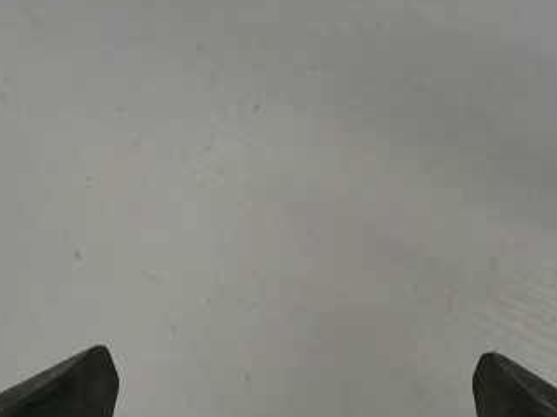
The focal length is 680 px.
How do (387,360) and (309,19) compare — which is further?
(309,19)

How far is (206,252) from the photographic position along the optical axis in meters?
0.277

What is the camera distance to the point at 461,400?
8.86 inches

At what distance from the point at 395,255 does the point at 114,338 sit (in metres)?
0.121

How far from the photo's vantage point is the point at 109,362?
0.492ft

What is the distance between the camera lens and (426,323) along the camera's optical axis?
0.237 metres

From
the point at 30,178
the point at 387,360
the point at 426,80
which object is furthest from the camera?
the point at 30,178

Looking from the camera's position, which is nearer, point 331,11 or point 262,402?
point 262,402

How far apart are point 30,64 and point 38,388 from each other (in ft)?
0.841

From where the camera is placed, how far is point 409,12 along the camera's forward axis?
27.7cm

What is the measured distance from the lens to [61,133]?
320 mm

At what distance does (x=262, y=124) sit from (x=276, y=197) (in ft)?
0.107

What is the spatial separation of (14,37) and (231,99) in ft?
0.415

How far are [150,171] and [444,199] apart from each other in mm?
126

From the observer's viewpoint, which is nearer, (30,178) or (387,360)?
(387,360)

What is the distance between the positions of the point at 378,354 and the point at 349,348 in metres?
0.011

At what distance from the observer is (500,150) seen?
24.7cm

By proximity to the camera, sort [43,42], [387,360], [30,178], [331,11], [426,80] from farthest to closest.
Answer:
[43,42], [30,178], [331,11], [426,80], [387,360]

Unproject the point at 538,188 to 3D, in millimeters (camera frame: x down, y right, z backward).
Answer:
(-7, 93, -238)

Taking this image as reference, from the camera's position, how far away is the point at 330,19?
289 millimetres

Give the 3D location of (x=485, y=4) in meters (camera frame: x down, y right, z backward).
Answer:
(-0.078, 0.080, -0.267)

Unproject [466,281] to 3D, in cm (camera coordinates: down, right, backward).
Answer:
(2.6, 6.7, -23.7)

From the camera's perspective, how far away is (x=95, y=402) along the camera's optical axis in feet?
0.452
